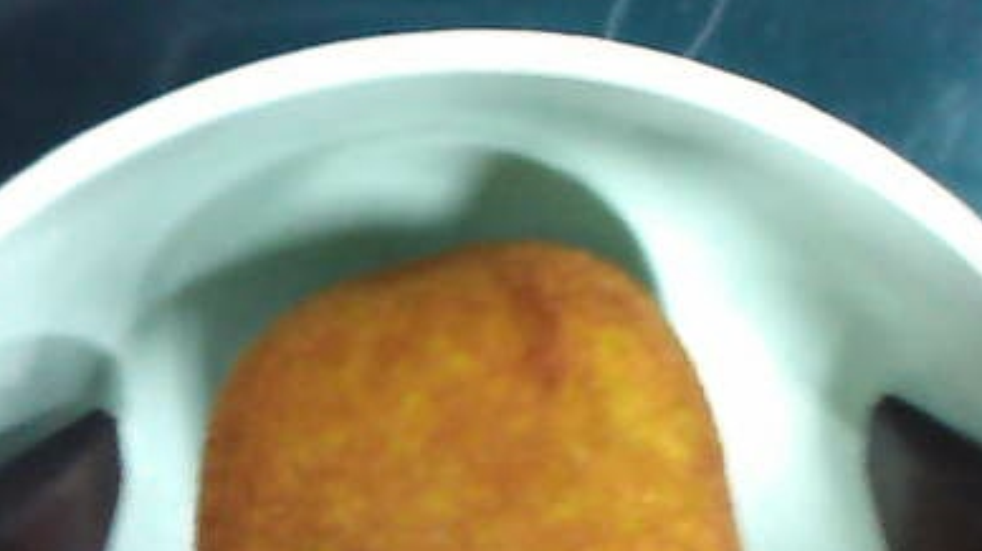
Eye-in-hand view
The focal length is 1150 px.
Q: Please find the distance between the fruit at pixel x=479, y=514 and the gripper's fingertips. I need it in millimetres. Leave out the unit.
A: 23
